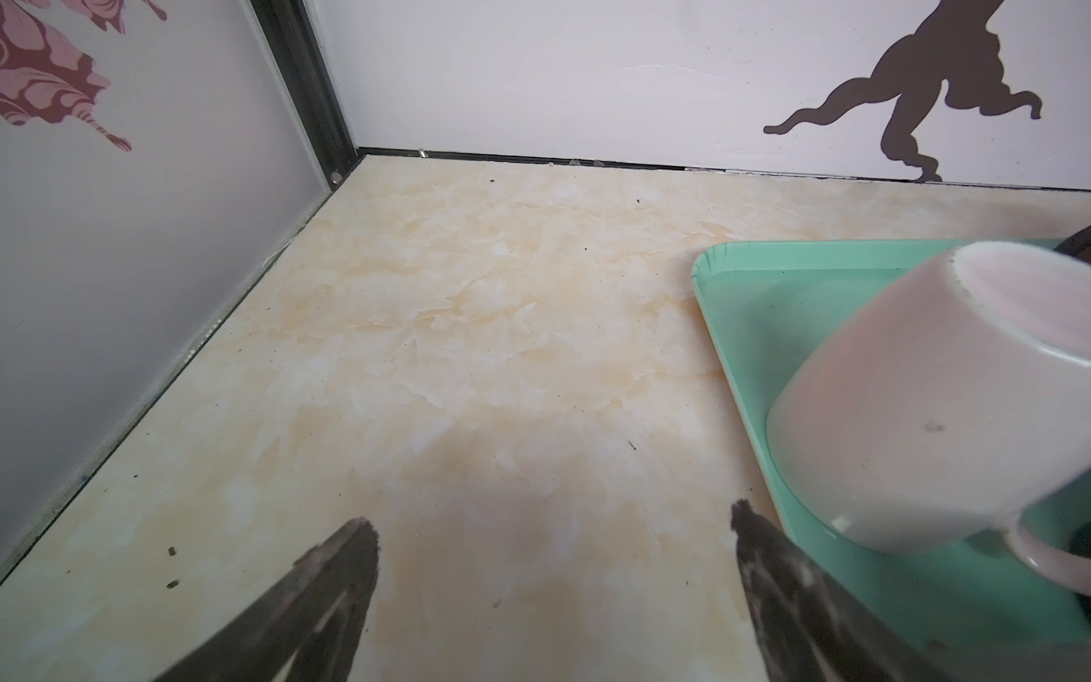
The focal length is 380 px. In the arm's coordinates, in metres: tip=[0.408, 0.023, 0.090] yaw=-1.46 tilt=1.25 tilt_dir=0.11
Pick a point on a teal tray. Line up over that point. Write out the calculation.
Teal tray: pixel (778, 292)
Spot straight below the gripper: (549, 613)
Offset right in the picture ≈ 0.163 m
Offset up in the picture ≈ 0.170 m
Picture right, in the arm's axes = (cos(yaw), sin(yaw)) = (cos(-1.46), sin(-1.46)) = (0.111, -0.994)
Picture up, in the arm's axes = (-sin(yaw), cos(yaw)) = (0.994, 0.111)
Move = offset right × picture right + offset up × picture up = 0.163 × (0.111, -0.994) + 0.170 × (0.994, 0.111) = (0.187, -0.143) m
New position = tip + move = (0.408, 0.023) + (0.187, -0.143) = (0.595, -0.120) m
Distance to move = √(0.187² + (-0.143)²) = 0.235 m
Lined up already (within 0.02 m)? 0.235 ≥ 0.02, so no
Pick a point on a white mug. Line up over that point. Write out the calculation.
White mug: pixel (929, 422)
Spot straight below the gripper: (549, 613)
Offset right in the picture ≈ 0.128 m
Offset up in the picture ≈ 0.035 m
Picture right, in the arm's axes = (cos(yaw), sin(yaw)) = (cos(-1.46), sin(-1.46)) = (0.111, -0.994)
Picture up, in the arm's axes = (-sin(yaw), cos(yaw)) = (0.994, 0.111)
Move = offset right × picture right + offset up × picture up = 0.128 × (0.111, -0.994) + 0.035 × (0.994, 0.111) = (0.049, -0.123) m
New position = tip + move = (0.408, 0.023) + (0.049, -0.123) = (0.457, -0.100) m
Distance to move = √(0.049² + (-0.123)²) = 0.132 m
Lined up already (within 0.02 m)? 0.132 ≥ 0.02, so no
